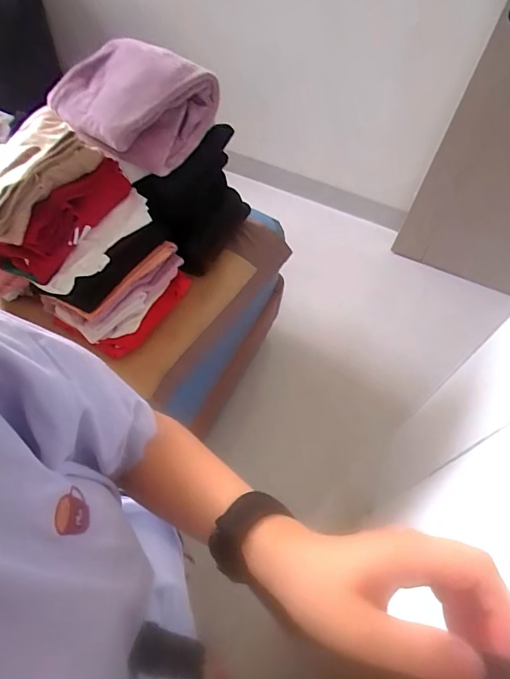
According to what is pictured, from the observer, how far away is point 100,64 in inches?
28.45

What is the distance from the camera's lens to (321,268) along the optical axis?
6.133 feet

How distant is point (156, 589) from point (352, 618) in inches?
9.83

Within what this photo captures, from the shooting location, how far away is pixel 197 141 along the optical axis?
2.623ft

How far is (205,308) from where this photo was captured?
1014 mm

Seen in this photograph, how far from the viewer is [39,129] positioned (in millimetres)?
929

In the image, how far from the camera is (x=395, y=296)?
5.803 feet

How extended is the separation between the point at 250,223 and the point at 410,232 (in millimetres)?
909

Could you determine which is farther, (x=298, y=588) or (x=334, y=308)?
(x=334, y=308)

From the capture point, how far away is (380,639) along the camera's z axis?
198mm

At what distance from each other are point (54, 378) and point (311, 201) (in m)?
1.797

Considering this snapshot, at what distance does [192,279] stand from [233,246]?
0.158m

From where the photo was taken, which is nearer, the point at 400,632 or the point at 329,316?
the point at 400,632

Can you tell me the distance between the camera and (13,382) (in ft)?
0.744

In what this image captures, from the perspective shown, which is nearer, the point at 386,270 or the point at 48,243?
the point at 48,243

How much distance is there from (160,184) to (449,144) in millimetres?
1145

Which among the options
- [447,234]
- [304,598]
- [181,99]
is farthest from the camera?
[447,234]

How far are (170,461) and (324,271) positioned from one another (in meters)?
1.622

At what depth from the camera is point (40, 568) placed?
8.57 inches

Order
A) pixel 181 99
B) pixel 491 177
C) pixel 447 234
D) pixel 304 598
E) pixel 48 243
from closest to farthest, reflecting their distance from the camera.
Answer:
pixel 304 598 < pixel 48 243 < pixel 181 99 < pixel 491 177 < pixel 447 234

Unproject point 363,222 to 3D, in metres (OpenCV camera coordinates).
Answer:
(0.478, -0.515, 1.878)

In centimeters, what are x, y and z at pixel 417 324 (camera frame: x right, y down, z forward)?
(64.6, -6.0, 169.9)

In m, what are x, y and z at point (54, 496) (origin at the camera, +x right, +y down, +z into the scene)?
(-0.111, 0.087, 0.237)
